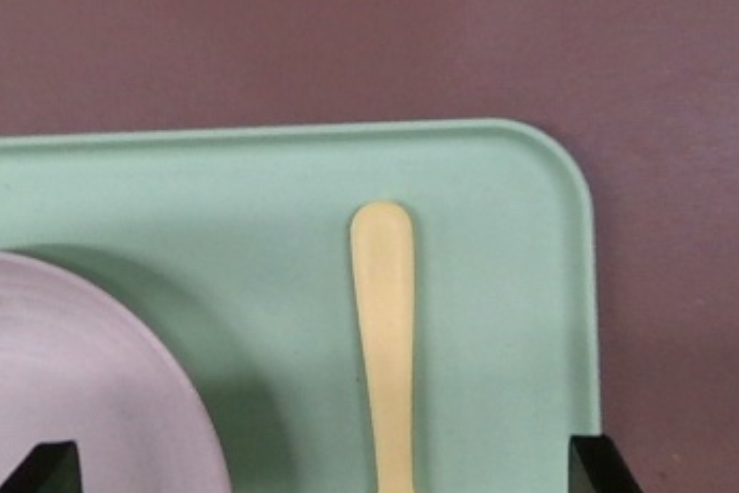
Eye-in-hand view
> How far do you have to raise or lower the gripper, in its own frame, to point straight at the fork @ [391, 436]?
Down 5.8 cm.
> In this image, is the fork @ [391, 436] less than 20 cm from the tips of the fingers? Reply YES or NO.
YES.
